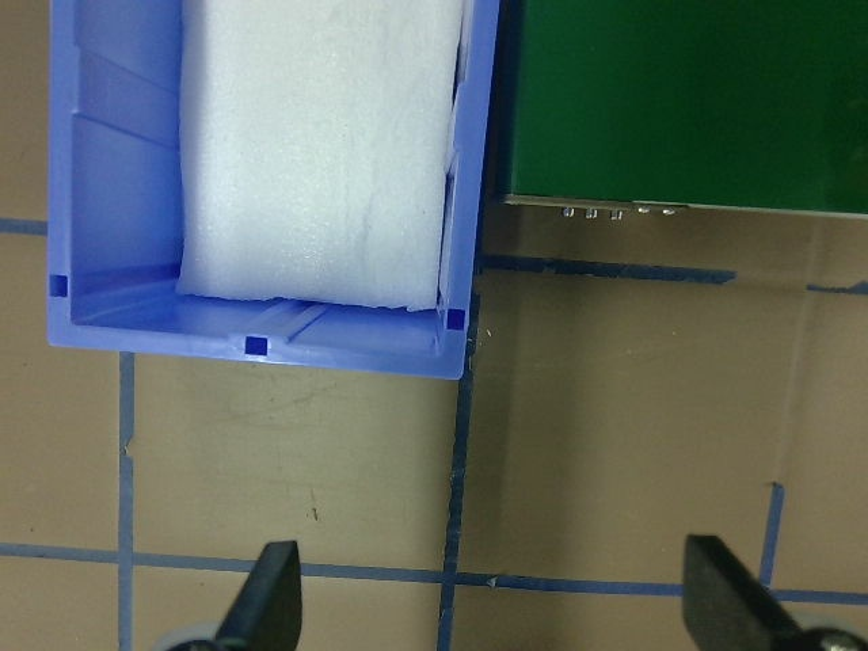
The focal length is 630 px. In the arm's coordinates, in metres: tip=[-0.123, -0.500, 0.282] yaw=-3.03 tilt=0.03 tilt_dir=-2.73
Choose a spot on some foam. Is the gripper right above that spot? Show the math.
Foam: at (318, 101)
Going straight down, the gripper lands at: (446, 366)
Offset right in the image ≈ -0.077 m
Offset up in the image ≈ 0.176 m
Image right, in the arm's axes = (cos(yaw), sin(yaw)) = (cos(-3.03), sin(-3.03)) = (-0.994, -0.111)
Image up, in the arm's axes = (-sin(yaw), cos(yaw)) = (0.111, -0.994)
Move = offset right × image right + offset up × image up = -0.077 × (-0.994, -0.111) + 0.176 × (0.111, -0.994) = (0.096, -0.166) m
New position = tip + move = (-0.123, -0.500) + (0.096, -0.166) = (-0.027, -0.666) m
Length of the move = √(0.096² + (-0.166)²) = 0.192 m
Lined up (within 0.02 m)? 0.192 ≥ 0.02, so no
